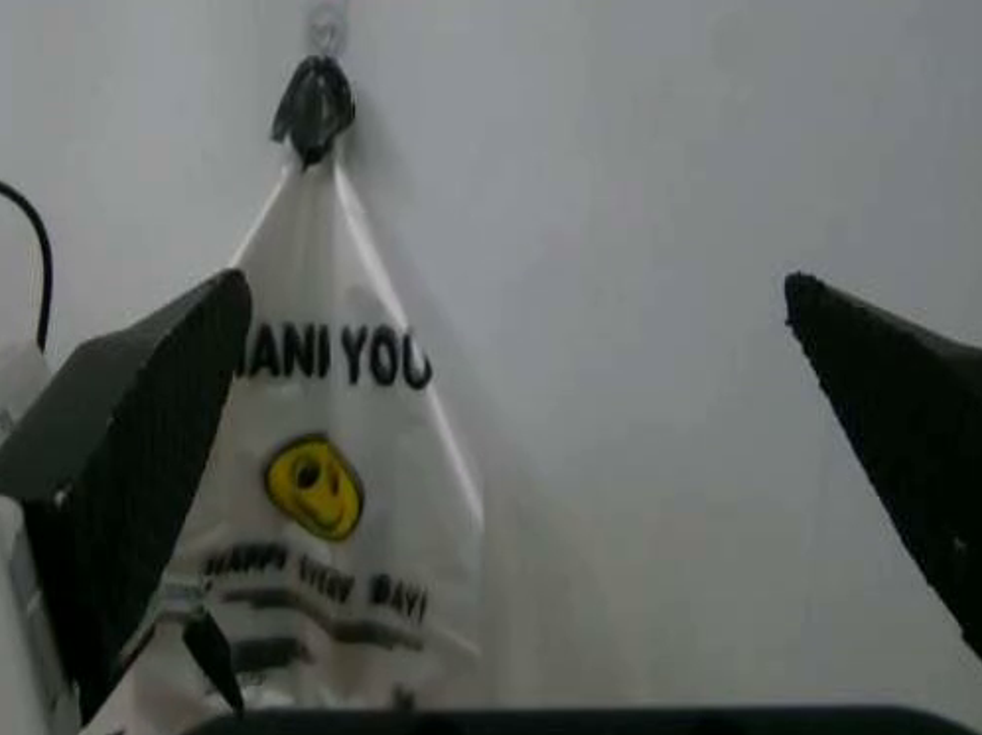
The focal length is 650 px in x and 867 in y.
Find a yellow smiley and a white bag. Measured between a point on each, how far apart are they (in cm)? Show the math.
Yellow smiley: pixel (310, 477), depth: about 54.6 cm
White bag: pixel (328, 542), depth: about 52.7 cm
Difference across the image: about 4.0 cm
Depth difference = 54.6 - 52.7 = 1.9 cm
Straight-line distance = sqrt(difference across the image^2 + depth difference^2) = sqrt(4.0^2 + 1.9^2) = 4.4 cm
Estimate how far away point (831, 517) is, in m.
0.467
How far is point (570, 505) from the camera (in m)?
0.507
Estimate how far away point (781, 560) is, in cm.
47.5
